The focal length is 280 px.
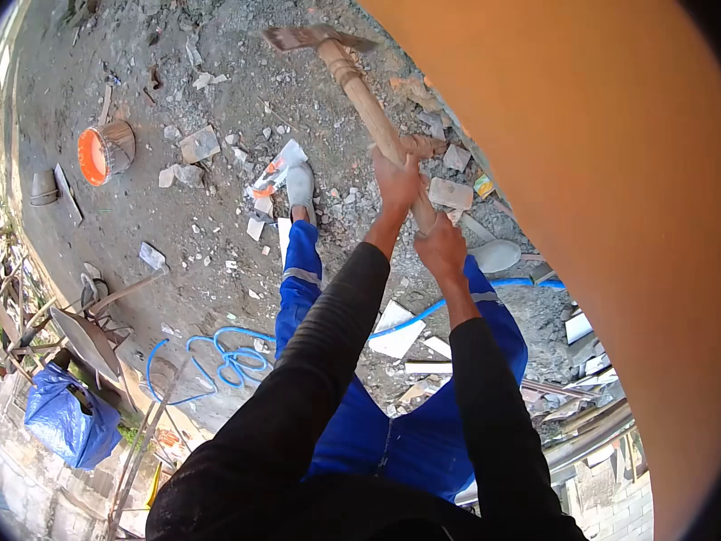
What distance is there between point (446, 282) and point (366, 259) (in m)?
0.138

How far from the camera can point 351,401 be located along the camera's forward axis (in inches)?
20.29

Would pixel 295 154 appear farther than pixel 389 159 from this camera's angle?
Yes

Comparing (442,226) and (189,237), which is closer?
(442,226)

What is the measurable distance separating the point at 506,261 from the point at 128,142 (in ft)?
5.717

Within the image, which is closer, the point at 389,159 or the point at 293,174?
the point at 389,159

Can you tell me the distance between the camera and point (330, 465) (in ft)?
1.349

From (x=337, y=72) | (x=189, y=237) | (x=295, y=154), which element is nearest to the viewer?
(x=337, y=72)

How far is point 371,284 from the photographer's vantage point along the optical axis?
15.20 inches

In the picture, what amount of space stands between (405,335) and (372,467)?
97.4cm

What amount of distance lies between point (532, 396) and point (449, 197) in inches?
55.09

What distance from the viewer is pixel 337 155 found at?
2.874 ft

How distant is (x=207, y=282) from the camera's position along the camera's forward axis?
56.48 inches

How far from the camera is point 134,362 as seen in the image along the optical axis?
261.8cm

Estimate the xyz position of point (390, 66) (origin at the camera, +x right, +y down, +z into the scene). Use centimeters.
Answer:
(10.0, -61.3, 66.7)

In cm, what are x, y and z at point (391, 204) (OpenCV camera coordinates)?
(5.0, -10.5, 43.9)

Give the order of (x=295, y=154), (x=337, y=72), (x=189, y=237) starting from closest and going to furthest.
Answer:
1. (x=337, y=72)
2. (x=295, y=154)
3. (x=189, y=237)

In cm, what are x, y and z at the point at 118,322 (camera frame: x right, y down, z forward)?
(-247.7, 54.5, 201.2)

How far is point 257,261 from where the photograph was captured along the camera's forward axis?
4.115 feet

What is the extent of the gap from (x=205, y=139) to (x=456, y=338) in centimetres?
115.9

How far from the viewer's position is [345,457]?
427 mm

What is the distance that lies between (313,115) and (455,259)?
69.1 centimetres

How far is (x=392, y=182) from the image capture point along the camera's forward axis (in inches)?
17.37
